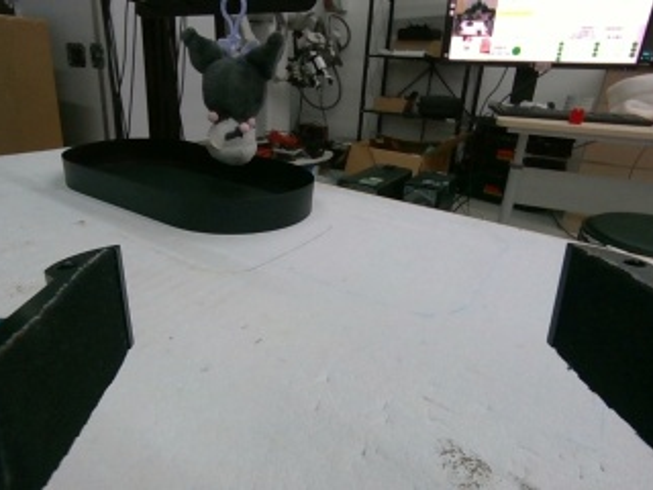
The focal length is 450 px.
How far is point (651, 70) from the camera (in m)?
1.44
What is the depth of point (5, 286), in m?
0.27
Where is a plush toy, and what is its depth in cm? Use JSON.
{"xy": [235, 68], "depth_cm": 41.9}
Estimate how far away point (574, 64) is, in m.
1.44
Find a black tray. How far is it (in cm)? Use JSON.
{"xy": [137, 168], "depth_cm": 52.9}
